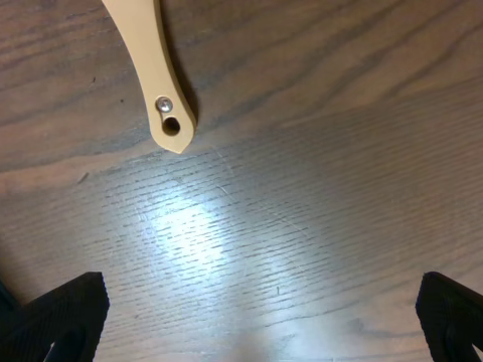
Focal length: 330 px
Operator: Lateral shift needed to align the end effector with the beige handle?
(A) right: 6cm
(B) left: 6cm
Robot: B
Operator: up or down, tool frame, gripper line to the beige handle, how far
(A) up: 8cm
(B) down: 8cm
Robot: A
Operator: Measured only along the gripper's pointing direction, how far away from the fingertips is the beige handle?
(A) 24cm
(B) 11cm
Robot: B
